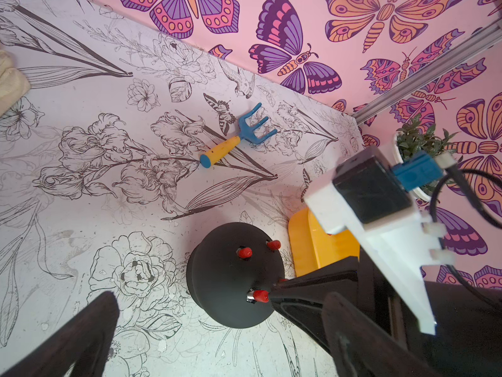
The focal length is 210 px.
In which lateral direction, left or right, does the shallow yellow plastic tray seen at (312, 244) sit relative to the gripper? right
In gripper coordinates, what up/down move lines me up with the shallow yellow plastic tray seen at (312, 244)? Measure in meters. down 0.157
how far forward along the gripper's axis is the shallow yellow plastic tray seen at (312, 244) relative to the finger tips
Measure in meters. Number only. 0.214
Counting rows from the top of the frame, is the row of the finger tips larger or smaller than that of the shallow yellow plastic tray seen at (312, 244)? larger
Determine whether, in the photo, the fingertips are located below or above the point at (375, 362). above
